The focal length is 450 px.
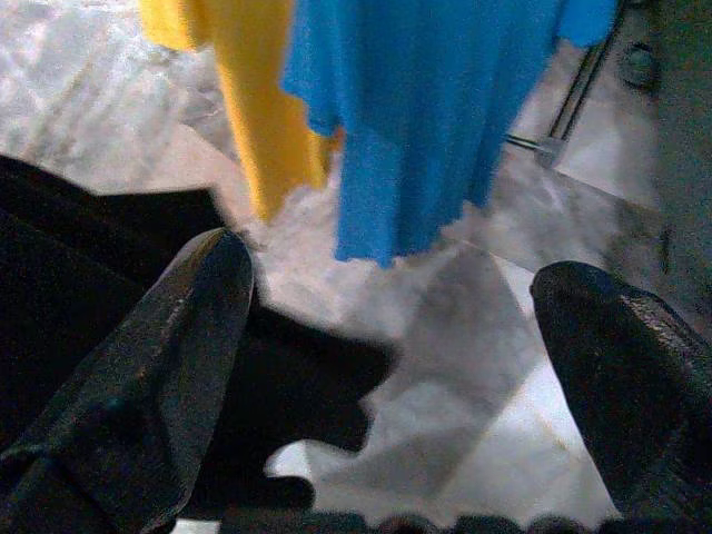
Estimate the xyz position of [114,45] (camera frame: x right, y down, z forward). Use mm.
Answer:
(-602, -547, 1132)

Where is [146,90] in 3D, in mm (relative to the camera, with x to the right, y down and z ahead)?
(-484, -401, 1050)

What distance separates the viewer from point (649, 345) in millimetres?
68

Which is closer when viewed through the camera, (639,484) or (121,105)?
(639,484)

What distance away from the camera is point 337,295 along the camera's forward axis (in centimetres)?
80.5

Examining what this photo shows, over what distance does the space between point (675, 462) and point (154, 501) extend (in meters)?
0.073

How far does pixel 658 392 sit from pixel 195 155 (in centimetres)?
99.5

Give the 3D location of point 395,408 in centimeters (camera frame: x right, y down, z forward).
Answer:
(6.3, 22.7, 71.5)

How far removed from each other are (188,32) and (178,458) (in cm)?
42.8

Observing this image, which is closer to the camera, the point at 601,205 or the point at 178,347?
the point at 178,347

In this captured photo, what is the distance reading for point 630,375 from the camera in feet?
0.231

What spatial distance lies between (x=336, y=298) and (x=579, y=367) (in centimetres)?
72.1

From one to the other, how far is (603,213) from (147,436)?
101.4 centimetres

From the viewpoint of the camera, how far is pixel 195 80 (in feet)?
3.517

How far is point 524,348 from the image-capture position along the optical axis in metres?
0.771

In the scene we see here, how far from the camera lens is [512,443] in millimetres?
698

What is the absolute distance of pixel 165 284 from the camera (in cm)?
7.7

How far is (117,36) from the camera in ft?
3.780

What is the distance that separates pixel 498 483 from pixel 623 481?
686mm

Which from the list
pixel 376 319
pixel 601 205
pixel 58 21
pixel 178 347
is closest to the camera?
pixel 178 347

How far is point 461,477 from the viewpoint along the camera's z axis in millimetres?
672

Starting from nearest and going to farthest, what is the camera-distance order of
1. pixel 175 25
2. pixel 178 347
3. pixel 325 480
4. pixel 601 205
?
pixel 178 347, pixel 175 25, pixel 325 480, pixel 601 205

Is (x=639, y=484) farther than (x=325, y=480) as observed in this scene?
No
